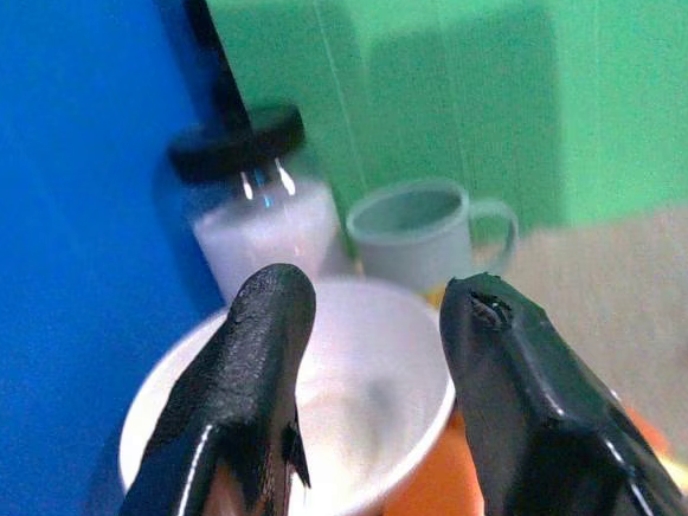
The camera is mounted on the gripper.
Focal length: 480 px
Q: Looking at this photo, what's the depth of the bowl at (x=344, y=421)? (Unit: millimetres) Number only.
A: 274
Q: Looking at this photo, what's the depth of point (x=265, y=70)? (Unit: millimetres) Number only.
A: 364
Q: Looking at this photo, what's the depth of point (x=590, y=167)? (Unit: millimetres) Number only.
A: 383
